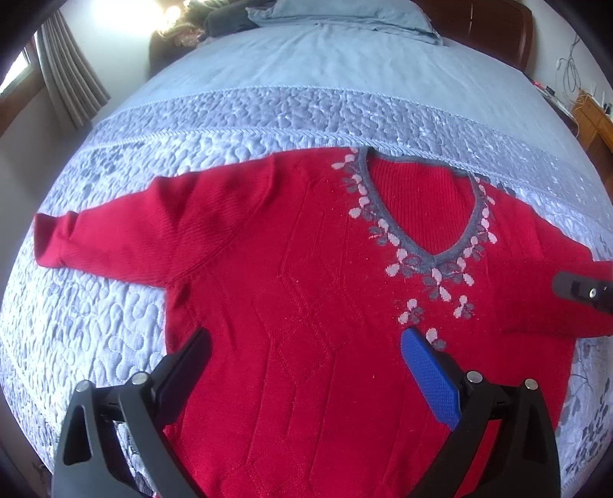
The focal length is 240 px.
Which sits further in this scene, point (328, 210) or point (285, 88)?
point (285, 88)

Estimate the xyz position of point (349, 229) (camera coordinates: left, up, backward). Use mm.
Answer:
(-41, 29, -213)

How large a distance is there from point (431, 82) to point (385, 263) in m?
0.496

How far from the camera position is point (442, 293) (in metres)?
0.181

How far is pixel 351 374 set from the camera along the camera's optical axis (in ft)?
0.508

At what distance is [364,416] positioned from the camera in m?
0.139

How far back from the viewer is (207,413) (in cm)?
14.1

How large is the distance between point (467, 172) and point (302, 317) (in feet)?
0.914

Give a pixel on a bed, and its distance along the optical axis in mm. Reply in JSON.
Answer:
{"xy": [268, 115], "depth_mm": 305}

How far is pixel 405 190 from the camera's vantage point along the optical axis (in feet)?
0.762

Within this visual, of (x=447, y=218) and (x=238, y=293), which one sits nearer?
(x=238, y=293)

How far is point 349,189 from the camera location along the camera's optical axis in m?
0.234

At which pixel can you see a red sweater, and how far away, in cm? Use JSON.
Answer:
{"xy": [307, 291], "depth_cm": 18.6}

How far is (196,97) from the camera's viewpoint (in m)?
0.356

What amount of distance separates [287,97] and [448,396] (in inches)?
16.75

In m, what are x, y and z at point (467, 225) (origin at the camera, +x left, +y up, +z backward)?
(-0.175, 0.039, -0.209)

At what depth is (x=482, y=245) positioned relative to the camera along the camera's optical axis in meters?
0.196

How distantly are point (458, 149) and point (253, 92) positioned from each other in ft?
1.185

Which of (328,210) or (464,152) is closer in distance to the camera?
(328,210)
